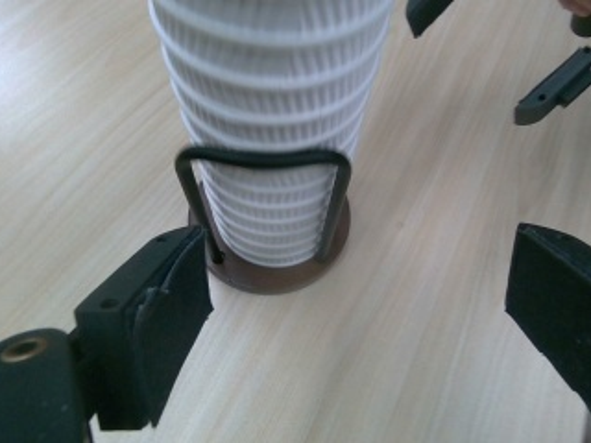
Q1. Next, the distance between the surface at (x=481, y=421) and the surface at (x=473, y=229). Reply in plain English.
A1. My estimate is 13.1 cm.

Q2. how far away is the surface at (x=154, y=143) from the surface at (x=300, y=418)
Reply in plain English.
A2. Straight line: 21.6 cm.

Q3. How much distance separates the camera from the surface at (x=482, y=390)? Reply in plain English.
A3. The camera is 23.7 cm from the surface at (x=482, y=390).

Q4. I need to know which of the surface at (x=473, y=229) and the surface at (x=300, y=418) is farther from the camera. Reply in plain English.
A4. That's the surface at (x=473, y=229).

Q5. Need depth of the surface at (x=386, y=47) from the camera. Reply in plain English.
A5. The camera is 38.2 cm from the surface at (x=386, y=47).

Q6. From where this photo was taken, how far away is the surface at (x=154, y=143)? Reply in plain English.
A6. 30.6 cm from the camera.

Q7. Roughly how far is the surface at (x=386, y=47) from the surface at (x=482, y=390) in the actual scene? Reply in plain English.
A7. It comes to 30.9 cm.

